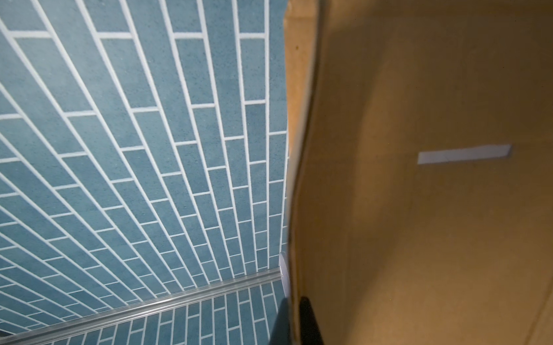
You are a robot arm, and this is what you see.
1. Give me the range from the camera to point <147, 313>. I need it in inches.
Approximately 29 in.
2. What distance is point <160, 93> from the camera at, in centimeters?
It's about 35 cm away.
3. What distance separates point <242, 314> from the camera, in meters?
Somewhere near 0.74 m.
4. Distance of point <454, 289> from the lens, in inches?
Close to 5 in.
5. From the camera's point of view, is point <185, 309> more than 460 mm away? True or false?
True
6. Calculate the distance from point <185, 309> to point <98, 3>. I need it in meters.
My estimate is 0.78 m.
